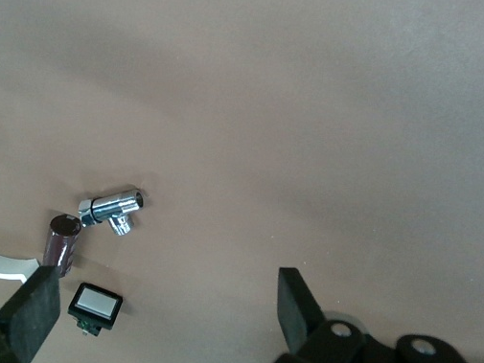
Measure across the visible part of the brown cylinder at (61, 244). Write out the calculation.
True size ≈ 2.7 cm
Endpoints: (46, 240), (74, 248)
Size in the image = sqrt((74 - 46)^2 + (248 - 240)^2) = 29 px
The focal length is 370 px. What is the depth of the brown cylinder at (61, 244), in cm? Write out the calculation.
Depth = focal length * true size / size in the image = 370 * 2.7 / 29 = 34.4 cm
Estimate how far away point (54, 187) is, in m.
0.359
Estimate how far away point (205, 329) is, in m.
0.410
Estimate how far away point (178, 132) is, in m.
0.314
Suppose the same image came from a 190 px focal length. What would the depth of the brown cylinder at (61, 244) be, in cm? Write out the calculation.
Depth = focal length * true size / size in the image = 190 * 2.7 / 29 = 17.7 cm
